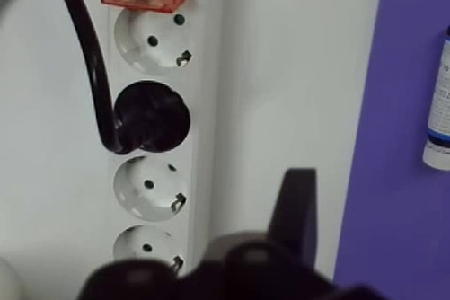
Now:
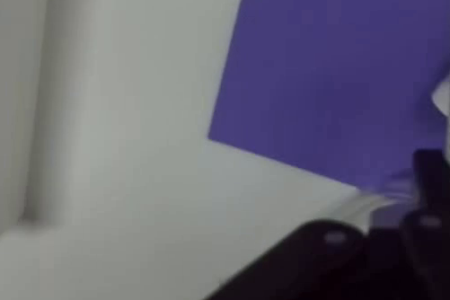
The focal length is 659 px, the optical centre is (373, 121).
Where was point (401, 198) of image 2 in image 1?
out of view
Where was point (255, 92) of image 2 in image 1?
[361, 261]
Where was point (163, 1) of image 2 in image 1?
hidden
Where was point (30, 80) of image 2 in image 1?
hidden
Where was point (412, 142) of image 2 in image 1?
out of view
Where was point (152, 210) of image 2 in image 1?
out of view
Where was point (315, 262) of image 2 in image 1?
on the gripper
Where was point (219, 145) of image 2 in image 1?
hidden
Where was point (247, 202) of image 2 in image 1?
out of view
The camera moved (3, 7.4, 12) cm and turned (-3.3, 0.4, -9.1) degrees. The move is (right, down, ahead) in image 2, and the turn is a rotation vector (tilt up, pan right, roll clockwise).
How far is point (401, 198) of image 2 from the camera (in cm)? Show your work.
Same point in image 1: out of view, so can't triangulate
Depth by eye ~ 30.8 cm
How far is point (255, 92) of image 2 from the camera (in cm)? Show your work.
Same point in image 1: (361, 261)
Lens distortion: small
With the camera's turn undone = (361, 261) rotated by (3.3, -0.4, 9.1) degrees = (338, 218)
Shift in y = 218 - 92 = 126 px
Pixels from centre = 218 - 121 = 97 px
Depth = (focal length * move down - pixels from centre * move ahead) / shift = (659 * 7.4 - 97 * 12) / 126 = (4876.6 - 1164) / 126 = 3712.6 / 126 = 29.5 cm
